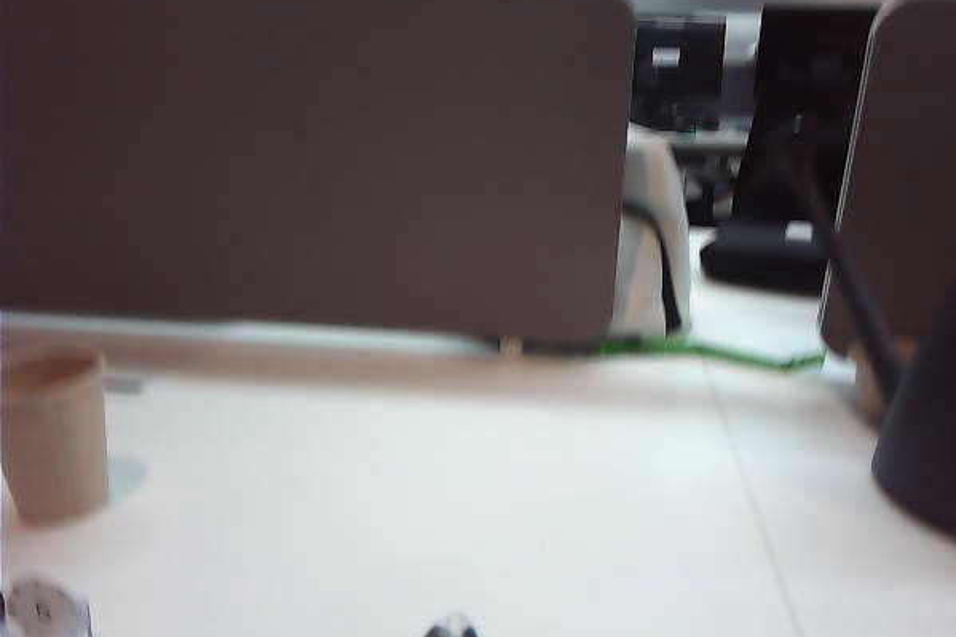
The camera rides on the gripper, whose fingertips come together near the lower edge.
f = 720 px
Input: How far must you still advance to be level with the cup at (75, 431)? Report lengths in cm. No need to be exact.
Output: 29cm.
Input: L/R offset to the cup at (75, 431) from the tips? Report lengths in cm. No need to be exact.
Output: Approximately 27cm to the left.
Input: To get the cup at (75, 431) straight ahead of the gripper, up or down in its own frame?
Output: Shift down.
